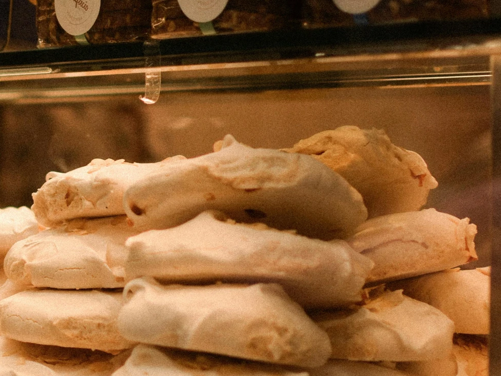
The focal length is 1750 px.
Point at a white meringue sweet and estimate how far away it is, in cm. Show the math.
Pixel: (249, 259)
Edge pixels: (126, 244), (367, 273)
Size in pixels = √((367 − 126)² + (273 − 244)²) = 243 px
Actual size ≈ 12.3 cm
Depth = focal length × actual size ÷ size in pixels = 1750 × 12.3 ÷ 243 = 88.6 cm
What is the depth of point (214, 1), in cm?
92.1
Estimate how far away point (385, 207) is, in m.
0.99
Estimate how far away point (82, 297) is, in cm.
97.2
